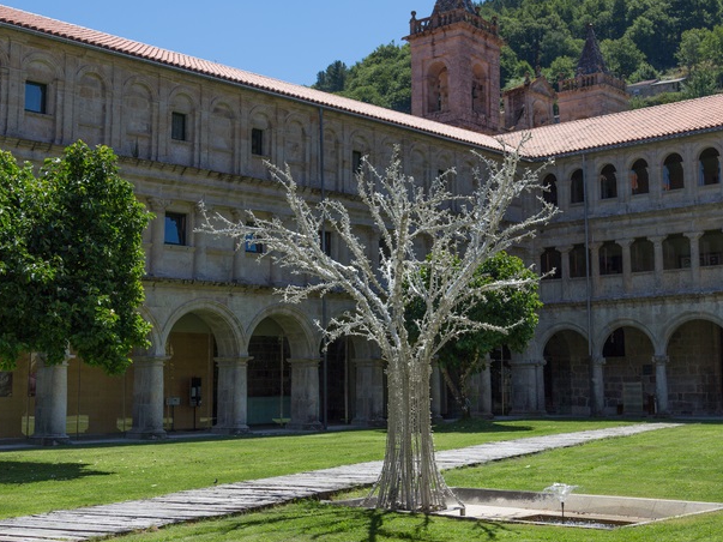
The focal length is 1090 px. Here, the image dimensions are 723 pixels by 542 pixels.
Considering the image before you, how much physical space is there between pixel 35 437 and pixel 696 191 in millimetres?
24918

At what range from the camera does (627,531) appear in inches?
439

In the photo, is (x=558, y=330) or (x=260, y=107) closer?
(x=260, y=107)

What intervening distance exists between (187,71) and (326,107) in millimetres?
5727

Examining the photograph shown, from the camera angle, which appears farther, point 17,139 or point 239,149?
point 239,149

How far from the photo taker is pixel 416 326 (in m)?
33.1

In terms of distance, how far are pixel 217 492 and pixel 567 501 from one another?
499cm

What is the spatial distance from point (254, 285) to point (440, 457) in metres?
14.7

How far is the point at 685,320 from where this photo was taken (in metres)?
40.3

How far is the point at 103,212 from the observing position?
69.1 ft

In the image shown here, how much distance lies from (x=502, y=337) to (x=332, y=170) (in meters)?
8.62

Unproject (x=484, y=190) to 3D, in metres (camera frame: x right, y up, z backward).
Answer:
(1.71, 1.12, -15.00)

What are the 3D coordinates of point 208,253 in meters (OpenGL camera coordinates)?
(-4.71, 0.54, -33.79)

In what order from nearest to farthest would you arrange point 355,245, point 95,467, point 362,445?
point 355,245 < point 95,467 < point 362,445

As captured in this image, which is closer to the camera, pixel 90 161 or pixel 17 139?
pixel 90 161

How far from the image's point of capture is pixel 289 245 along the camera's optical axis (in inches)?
532

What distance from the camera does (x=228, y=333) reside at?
34264 mm

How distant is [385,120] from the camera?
3913 cm

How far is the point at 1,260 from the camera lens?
64.5ft

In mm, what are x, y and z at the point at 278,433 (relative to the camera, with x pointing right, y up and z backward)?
(-2531, -4984, -33903)

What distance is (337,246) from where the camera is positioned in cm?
3839

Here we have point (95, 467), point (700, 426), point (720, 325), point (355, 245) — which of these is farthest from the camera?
point (720, 325)

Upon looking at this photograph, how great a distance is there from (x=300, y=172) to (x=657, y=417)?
15558mm
